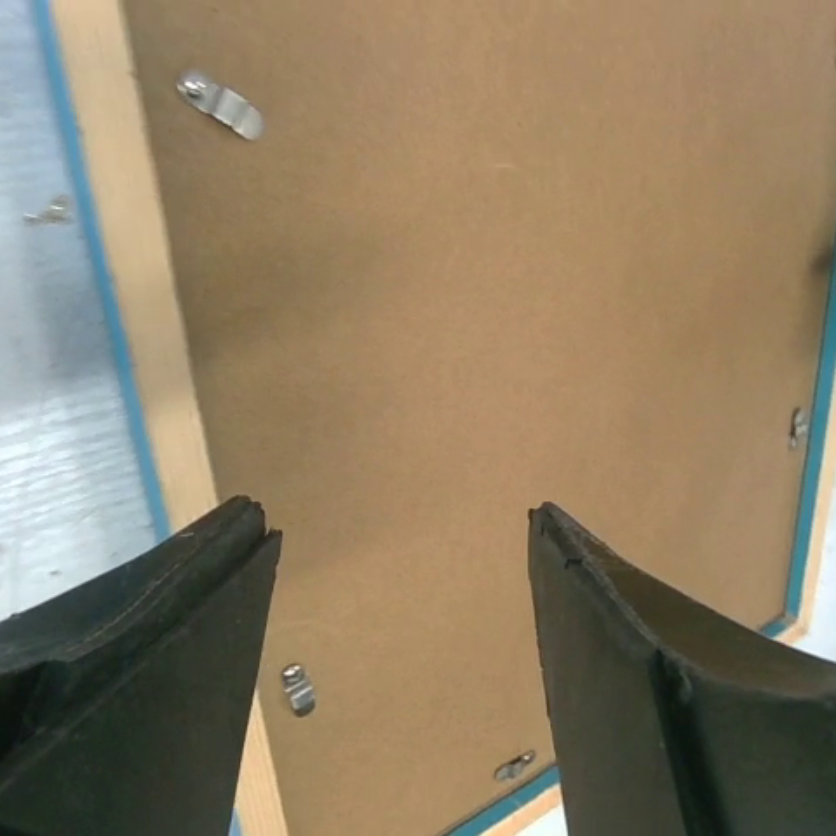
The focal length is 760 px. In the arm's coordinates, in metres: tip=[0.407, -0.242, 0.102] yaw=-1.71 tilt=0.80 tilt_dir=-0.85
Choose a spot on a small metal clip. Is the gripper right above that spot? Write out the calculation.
Small metal clip: at (216, 100)
Spot straight below the gripper: (241, 409)
Gap right in the picture ~ -0.001 m
Gap up in the picture ~ 0.083 m
Picture right, in the arm's axes = (cos(yaw), sin(yaw)) = (cos(-1.71), sin(-1.71)) = (-0.139, -0.990)
Picture up, in the arm's axes = (-sin(yaw), cos(yaw)) = (0.990, -0.139)
Move = gap right * picture right + gap up * picture up = -0.001 * (-0.139, -0.990) + 0.083 * (0.990, -0.139) = (0.082, -0.011) m
New position = tip + move = (0.407, -0.242) + (0.082, -0.011) = (0.489, -0.253) m
Distance to move = sqrt(0.082**2 + (-0.011)**2) = 0.083 m
Lined up (within 0.02 m)? 0.083 >= 0.02, so no
